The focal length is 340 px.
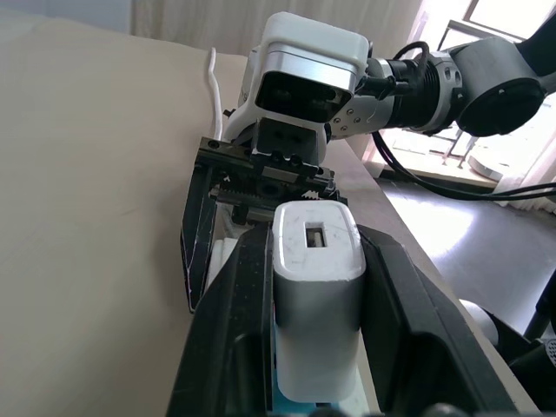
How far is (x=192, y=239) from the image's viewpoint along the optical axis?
0.153m

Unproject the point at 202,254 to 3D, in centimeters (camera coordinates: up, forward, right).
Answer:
(-1.9, 14.9, -3.3)

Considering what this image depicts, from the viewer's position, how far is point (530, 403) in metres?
0.154

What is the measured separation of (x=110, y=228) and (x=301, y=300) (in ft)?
0.515

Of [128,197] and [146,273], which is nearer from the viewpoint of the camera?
[146,273]

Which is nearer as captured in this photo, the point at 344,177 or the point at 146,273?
the point at 146,273

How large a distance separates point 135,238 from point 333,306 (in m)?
0.149

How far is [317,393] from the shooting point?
0.317 ft

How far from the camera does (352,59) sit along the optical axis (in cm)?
13.6

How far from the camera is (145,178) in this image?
0.805 ft

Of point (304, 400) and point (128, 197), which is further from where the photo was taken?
point (128, 197)

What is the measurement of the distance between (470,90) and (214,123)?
0.769 feet

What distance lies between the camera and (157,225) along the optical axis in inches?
8.17

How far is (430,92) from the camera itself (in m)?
0.270

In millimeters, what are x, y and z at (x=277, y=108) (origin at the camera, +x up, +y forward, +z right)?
(49, 166, 0)

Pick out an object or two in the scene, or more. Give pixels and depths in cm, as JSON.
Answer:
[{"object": "small white boxy plastic charger", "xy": [314, 294], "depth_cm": 7.8}]

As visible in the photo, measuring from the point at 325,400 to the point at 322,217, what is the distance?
0.053 metres

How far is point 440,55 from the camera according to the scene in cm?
27.8
